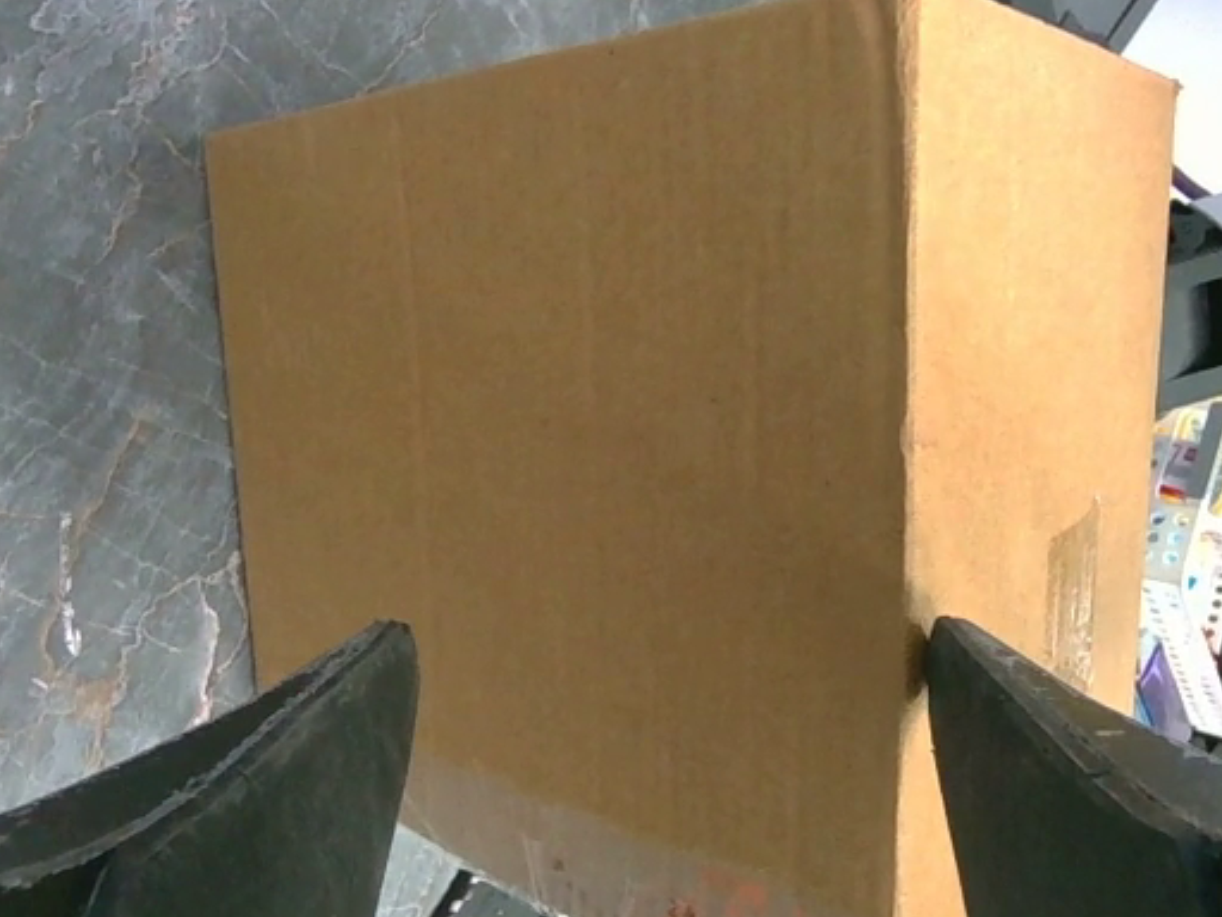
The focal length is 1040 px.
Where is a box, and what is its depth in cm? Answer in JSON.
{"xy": [695, 290], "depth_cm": 15.3}
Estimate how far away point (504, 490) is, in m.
0.189
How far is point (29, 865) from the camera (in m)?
0.066
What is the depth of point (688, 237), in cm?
15.2
